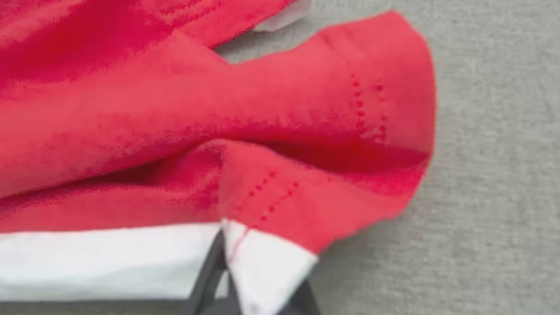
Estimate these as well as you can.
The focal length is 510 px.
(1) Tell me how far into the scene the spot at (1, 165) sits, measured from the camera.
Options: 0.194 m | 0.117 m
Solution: 0.117 m
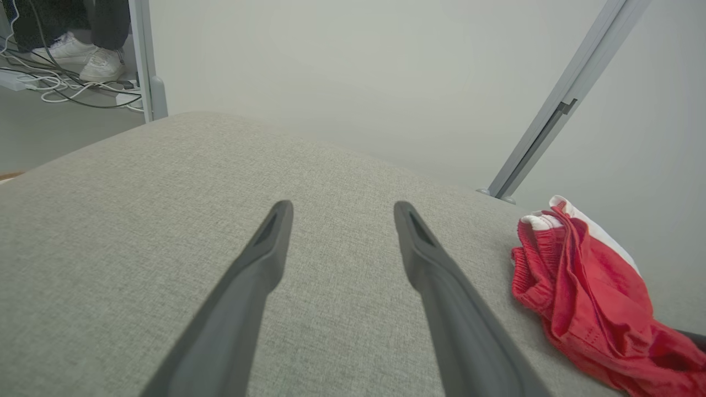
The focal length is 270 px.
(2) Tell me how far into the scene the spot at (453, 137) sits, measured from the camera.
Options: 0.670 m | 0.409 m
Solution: 0.670 m
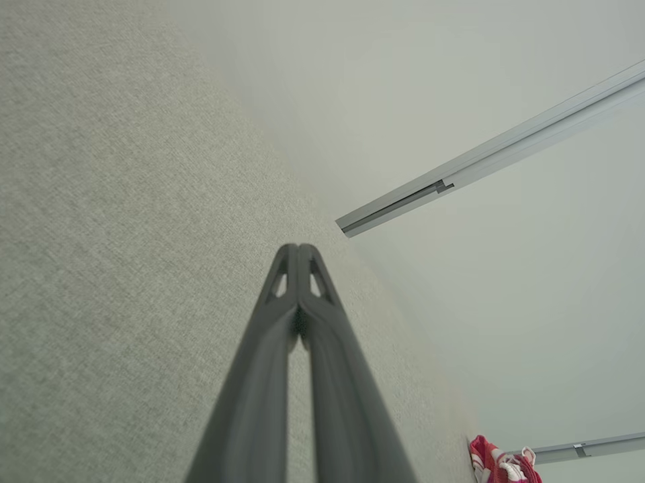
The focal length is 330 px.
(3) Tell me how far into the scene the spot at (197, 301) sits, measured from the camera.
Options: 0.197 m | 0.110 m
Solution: 0.197 m
